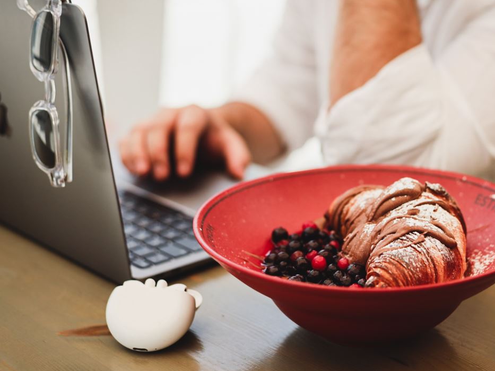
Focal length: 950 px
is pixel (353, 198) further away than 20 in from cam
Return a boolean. True
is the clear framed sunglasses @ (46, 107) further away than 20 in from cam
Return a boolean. True
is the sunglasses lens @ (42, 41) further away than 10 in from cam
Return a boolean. True
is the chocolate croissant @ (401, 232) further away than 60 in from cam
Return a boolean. False
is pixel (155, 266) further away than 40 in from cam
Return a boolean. False
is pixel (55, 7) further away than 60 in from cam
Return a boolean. False
